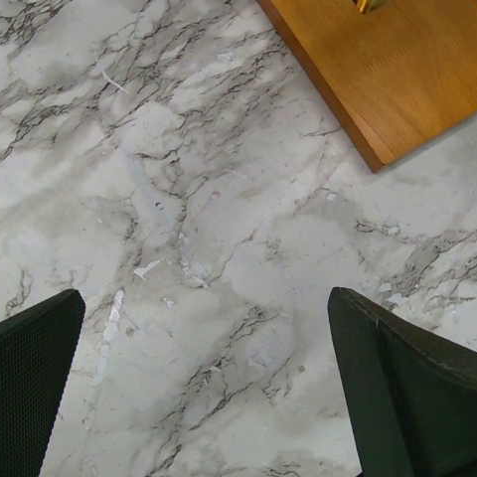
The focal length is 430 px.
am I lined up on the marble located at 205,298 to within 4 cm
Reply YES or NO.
NO.

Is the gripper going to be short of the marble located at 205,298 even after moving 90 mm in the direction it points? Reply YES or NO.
NO.

